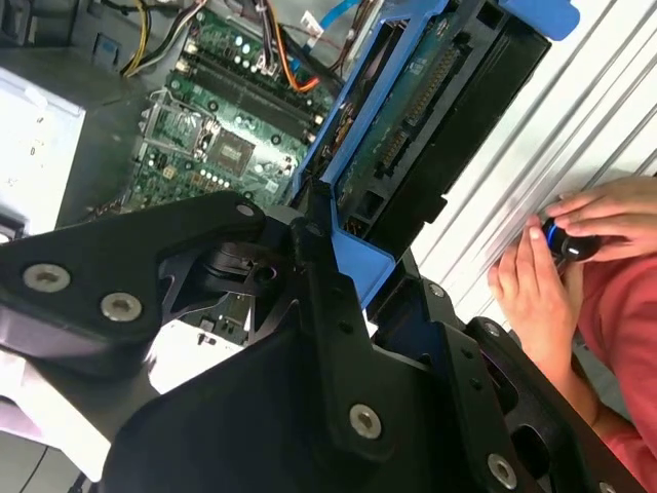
What's the distance between the surface at [409, 218] and the surface at [466, 65]? In centimeters, please. Just the number.
=> 4.7
Check whether the distance from the camera to the surface at [409, 218] exceeds 6 cm. (Y/N)
=> Y.
Find the distance between the surface at [466, 65] and the camera. In centimeters, please. Just the number.
=> 11.3
Compared with the surface at [468, 462], is the surface at [103, 145] closer to the camera? (Y/N)
=> N.
Estimate depth: the surface at [226, 58]. In centimeters, please. Just the number.
=> 41.2
Please tell me the depth of the surface at [406, 234] as seen from the camera. In centimeters, please. Just the number.
=> 13.3
